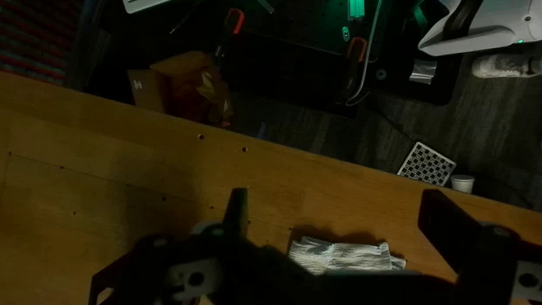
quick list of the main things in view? wooden tabletop, crumpled cloth, white cup, dotted white panel, cardboard box, black gripper
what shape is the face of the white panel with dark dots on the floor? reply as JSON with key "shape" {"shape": "square"}
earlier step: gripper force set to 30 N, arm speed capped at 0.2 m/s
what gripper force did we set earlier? 30 N
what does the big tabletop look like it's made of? wood
The spot at pixel x=478, y=225 — depth (m)? Just the number. 0.13
